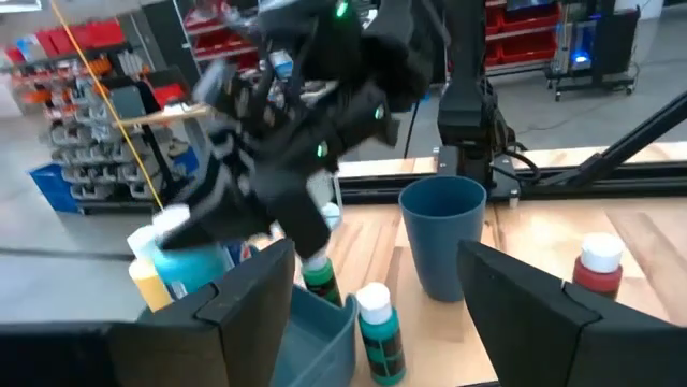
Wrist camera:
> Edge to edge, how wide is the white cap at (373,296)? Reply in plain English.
Close to 2.5 cm.
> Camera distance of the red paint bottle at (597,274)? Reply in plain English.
Close to 28.5 cm.
